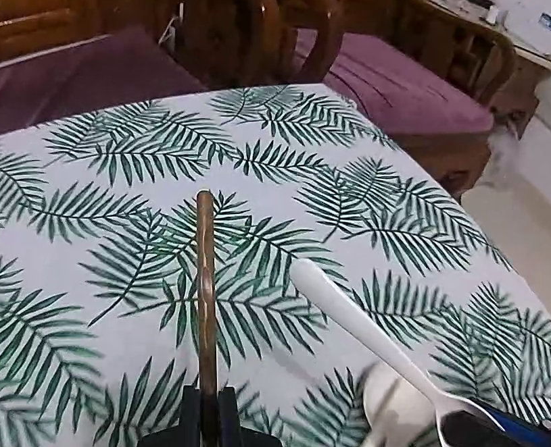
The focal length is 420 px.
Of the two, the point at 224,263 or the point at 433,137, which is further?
the point at 433,137

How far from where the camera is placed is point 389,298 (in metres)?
0.348

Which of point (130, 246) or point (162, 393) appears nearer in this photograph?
point (162, 393)

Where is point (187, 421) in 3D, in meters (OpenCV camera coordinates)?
(-0.021, 0.049, 0.094)

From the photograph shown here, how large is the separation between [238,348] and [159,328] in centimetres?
5.9

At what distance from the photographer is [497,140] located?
4.997 ft

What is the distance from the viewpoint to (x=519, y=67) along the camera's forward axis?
4.082 ft

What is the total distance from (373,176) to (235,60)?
0.373m

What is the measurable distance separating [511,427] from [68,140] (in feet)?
1.564

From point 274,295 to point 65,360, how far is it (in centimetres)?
16.5

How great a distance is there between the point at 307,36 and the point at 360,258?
0.969 metres

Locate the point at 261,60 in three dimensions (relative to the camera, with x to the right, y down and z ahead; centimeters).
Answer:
(-1.4, -26.7, 64.3)

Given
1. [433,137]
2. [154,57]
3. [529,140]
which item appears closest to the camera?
[154,57]

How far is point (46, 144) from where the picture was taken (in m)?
0.414

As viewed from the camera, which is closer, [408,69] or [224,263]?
[224,263]

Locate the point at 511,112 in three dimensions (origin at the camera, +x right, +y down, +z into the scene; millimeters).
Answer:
(937, -471, 1418)

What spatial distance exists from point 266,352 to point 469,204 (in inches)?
54.90

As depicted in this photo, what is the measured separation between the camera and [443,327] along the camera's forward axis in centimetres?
33.9

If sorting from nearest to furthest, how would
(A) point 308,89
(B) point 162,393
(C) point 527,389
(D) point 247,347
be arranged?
(B) point 162,393 → (D) point 247,347 → (C) point 527,389 → (A) point 308,89

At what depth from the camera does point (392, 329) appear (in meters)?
0.325

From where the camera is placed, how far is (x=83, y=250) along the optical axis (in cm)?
31.8

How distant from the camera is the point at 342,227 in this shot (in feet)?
1.319

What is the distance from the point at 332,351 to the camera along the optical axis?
0.298 metres
